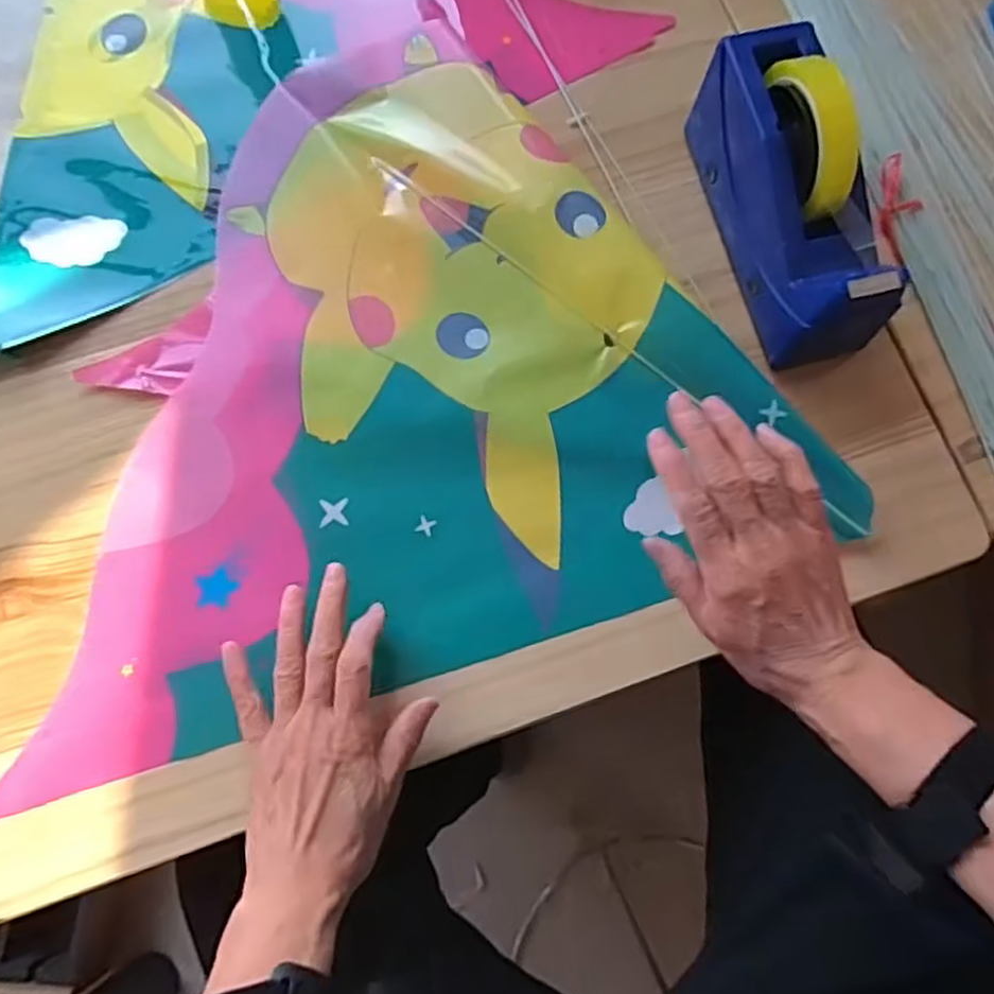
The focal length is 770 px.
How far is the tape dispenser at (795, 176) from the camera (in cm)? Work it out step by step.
Edges: (736, 33), (843, 356)
Physical size ≈ 22.2 cm
Size in pixels = √((843 − 736)² + (356 − 33)²) = 340 px
Distance = focal length × physical size / size in pixels = 770 × 22.2 / 340 = 50.3 cm
